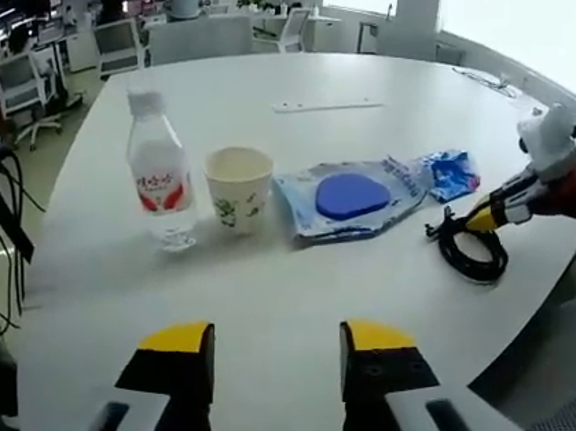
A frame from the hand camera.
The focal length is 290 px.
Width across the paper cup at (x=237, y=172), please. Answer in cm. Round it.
It measures about 6 cm.
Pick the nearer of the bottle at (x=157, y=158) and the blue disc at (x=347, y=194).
Pretty sure it's the bottle.
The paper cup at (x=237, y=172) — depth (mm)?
About 320 mm from the camera.
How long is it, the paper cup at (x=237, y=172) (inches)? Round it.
Looks like 4 in.
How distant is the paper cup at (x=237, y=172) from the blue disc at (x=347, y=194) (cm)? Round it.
Approximately 15 cm.
